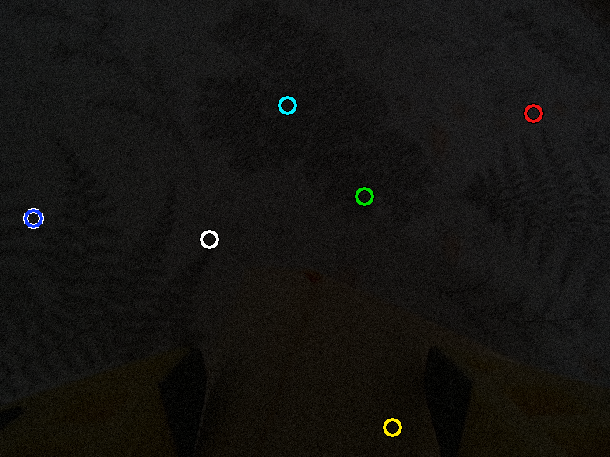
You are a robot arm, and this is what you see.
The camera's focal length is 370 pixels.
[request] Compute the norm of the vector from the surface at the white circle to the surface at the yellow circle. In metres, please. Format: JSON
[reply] {"estimate_m": 0.092}
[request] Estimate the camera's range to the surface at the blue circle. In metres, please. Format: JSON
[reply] {"estimate_m": 0.126}
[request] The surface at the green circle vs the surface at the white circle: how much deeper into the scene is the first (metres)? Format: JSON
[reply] {"estimate_m": 0.030}
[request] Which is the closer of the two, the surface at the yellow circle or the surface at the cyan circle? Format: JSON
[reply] {"estimate": "surface at the yellow circle"}
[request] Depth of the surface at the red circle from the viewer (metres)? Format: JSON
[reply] {"estimate_m": 0.234}
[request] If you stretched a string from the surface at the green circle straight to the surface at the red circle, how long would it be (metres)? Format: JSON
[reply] {"estimate_m": 0.144}
